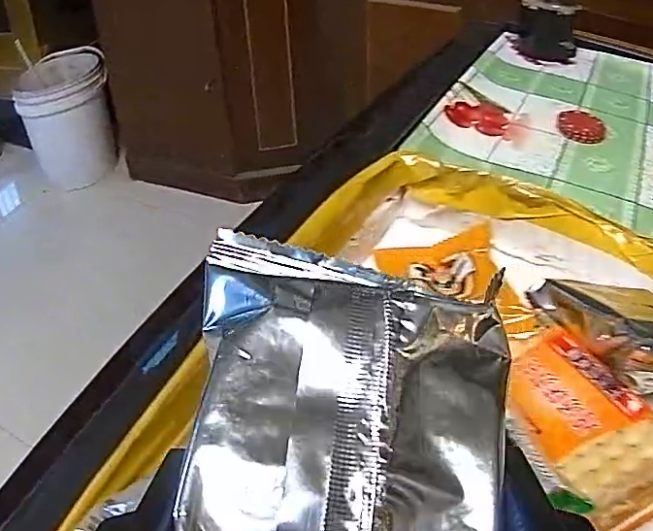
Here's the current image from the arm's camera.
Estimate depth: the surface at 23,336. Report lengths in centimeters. 131.5 centimeters
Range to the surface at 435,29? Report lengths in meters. 1.258 meters
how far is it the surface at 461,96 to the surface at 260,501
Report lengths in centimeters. 41.8 centimeters
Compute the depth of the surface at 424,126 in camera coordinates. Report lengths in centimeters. 40.1 centimeters
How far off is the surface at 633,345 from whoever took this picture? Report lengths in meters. 0.204 meters
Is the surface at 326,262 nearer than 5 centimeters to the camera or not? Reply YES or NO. NO
